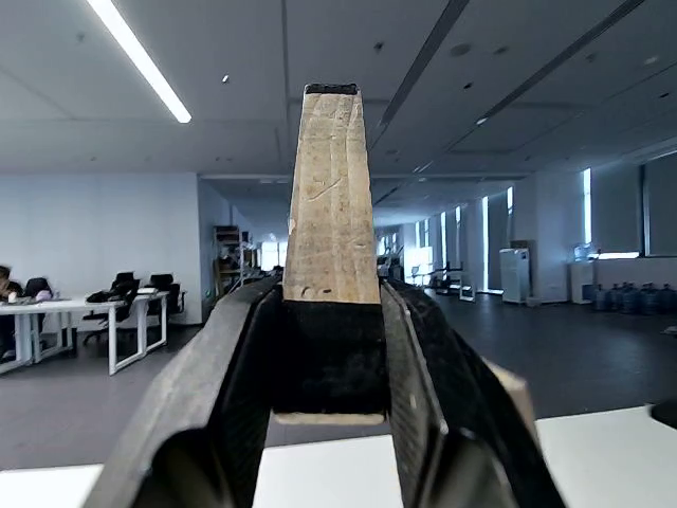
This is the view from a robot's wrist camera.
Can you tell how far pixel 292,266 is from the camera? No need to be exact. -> about 9 centimeters
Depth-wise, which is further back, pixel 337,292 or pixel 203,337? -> pixel 337,292
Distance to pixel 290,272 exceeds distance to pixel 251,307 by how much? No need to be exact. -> about 2 centimeters
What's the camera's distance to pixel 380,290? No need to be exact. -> about 9 centimeters
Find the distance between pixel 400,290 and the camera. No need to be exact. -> about 8 centimeters
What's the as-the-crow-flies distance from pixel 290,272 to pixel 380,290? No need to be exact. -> about 3 centimeters
